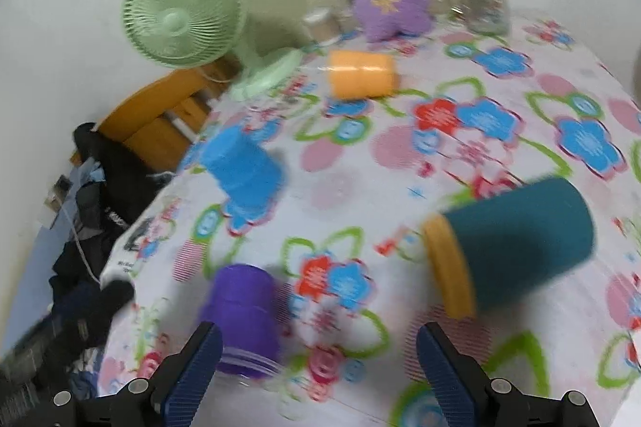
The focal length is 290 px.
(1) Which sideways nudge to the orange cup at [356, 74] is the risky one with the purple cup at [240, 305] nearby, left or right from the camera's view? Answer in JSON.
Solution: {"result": "left"}
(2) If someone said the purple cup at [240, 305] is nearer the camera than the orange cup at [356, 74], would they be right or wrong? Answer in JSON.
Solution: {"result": "right"}
